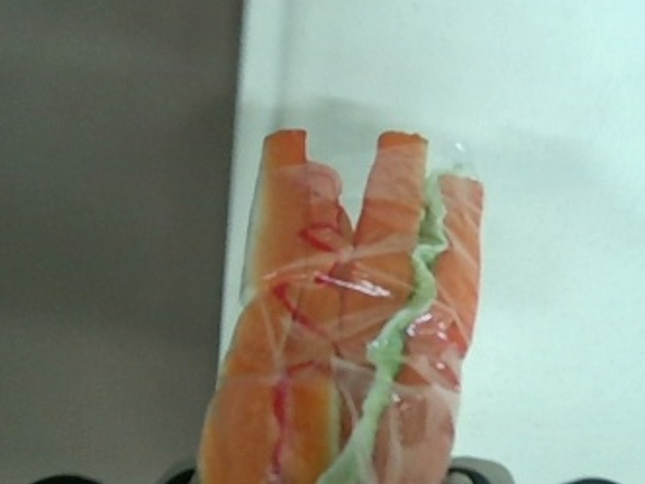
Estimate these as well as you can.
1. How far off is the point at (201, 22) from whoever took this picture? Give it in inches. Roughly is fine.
Approximately 9 in.
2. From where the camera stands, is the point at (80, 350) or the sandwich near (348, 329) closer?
the sandwich near (348, 329)
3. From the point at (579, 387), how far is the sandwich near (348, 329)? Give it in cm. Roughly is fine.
roughly 17 cm
